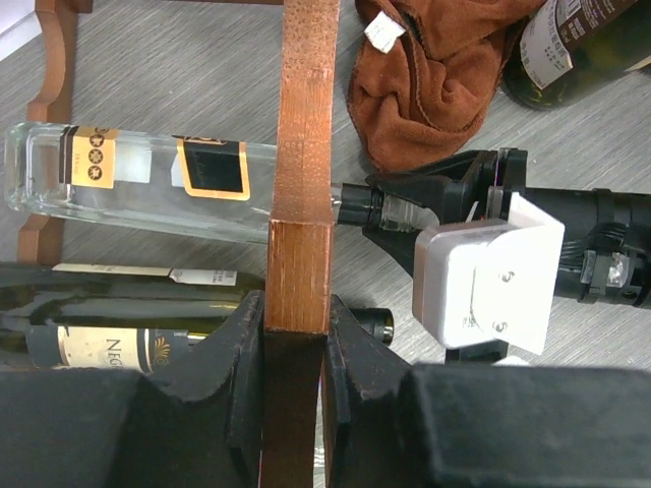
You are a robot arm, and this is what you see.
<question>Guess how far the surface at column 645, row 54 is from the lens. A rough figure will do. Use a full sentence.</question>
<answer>The distance from the camera to the surface at column 645, row 54 is 27 centimeters.</answer>
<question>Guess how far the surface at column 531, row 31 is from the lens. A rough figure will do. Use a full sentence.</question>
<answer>The distance from the camera to the surface at column 531, row 31 is 32 centimeters.</answer>
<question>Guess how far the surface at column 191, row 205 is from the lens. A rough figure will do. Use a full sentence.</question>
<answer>The distance from the camera to the surface at column 191, row 205 is 29 centimeters.</answer>
